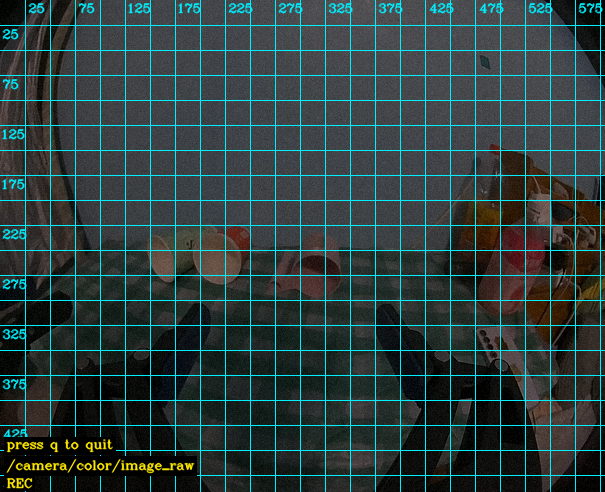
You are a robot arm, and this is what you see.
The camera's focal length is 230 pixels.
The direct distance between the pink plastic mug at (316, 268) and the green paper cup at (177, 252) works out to 23.1 cm.
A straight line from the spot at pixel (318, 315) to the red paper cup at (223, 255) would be 20.8 cm long.
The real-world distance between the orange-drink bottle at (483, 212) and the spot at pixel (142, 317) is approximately 62.1 cm.
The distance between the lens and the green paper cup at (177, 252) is 35.0 cm.
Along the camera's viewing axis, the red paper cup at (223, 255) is 41.6 cm out.
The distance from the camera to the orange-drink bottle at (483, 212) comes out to 34.0 cm.
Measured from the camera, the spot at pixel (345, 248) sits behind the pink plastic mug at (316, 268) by 10.1 cm.
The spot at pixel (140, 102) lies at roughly 35.8 cm from the camera.
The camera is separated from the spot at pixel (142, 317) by 28.6 cm.
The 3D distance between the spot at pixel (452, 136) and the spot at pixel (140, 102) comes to 66.0 cm.
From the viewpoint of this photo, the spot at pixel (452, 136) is 35.3 cm away.
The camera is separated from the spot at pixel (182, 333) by 7.7 cm.
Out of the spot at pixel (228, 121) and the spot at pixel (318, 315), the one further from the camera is the spot at pixel (228, 121).
